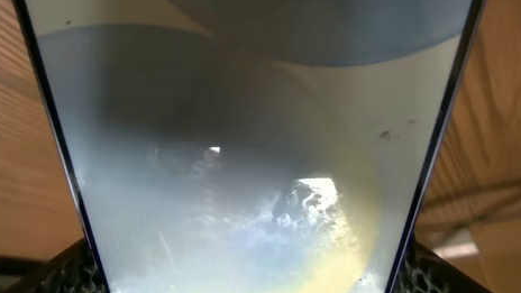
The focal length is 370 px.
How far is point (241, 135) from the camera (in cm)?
7.2
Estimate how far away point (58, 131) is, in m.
0.072
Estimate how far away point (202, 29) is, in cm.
6.3
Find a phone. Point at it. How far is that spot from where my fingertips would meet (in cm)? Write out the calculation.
Where the fingertips would meet: pixel (251, 257), depth ≈ 9.5 cm
Phone: pixel (247, 53), depth ≈ 6.4 cm
Forward = object depth - fingertip depth = 6.4 - 9.5 = -3.1 cm
Right of the fingertips ≈ 0.0 cm
Down from the fingertips ≈ -4.7 cm
Straight-line distance = sqrt(forward^2 + right^2 + down^2) = sqrt((-3.1)^2 + 0.0^2 + (-4.7)^2) = 5.6 cm
